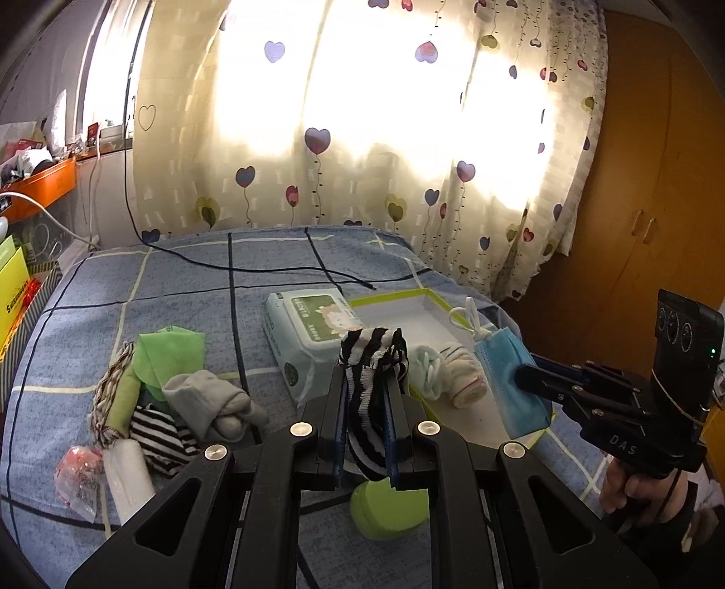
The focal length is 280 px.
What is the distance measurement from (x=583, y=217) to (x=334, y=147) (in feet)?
2.942

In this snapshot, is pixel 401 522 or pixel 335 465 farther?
pixel 401 522

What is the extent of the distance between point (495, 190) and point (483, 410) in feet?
2.301

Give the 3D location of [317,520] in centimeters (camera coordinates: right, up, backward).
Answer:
(-3.5, -17.7, -17.6)

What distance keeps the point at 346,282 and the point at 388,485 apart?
1.155ft

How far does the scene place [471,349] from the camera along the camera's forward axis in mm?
384

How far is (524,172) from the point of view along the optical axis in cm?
72.8

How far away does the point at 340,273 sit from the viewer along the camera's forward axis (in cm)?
48.2

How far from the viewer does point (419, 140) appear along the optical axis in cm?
61.0

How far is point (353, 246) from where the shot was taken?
0.560 metres

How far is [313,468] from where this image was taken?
0.067 metres

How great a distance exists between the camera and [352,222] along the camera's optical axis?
0.661 m

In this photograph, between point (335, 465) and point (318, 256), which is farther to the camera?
point (318, 256)

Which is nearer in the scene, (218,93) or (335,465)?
(335,465)

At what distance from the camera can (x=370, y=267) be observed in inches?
21.07

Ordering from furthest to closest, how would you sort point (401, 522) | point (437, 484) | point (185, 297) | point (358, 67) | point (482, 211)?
point (482, 211)
point (358, 67)
point (185, 297)
point (401, 522)
point (437, 484)

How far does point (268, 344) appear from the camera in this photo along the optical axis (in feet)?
1.059

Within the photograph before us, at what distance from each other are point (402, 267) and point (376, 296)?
0.159 meters

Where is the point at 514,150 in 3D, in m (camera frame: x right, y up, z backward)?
(0.480, 0.480, -0.676)

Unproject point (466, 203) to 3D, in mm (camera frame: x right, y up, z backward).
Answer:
(327, 311, -779)

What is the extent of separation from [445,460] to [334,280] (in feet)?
1.387

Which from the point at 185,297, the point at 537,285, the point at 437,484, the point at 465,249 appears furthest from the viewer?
the point at 537,285

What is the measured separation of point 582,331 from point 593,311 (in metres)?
0.089
